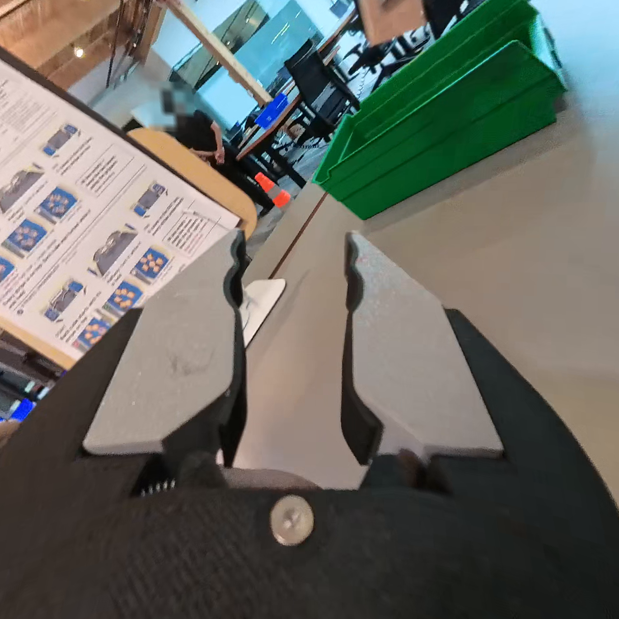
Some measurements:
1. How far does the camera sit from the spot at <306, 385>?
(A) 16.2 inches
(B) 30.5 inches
A
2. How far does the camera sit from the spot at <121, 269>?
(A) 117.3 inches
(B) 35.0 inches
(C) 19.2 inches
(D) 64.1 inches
C
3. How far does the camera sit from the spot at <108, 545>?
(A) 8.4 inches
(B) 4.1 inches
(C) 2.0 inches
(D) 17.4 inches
C
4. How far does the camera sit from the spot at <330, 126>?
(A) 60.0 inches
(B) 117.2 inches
B
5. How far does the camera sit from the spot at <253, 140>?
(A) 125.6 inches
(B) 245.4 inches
A
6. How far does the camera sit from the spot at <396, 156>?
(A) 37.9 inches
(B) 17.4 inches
B
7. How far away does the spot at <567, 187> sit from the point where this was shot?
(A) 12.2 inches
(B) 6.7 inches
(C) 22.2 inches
A
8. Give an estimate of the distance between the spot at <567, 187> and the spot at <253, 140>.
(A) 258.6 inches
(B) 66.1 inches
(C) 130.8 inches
C
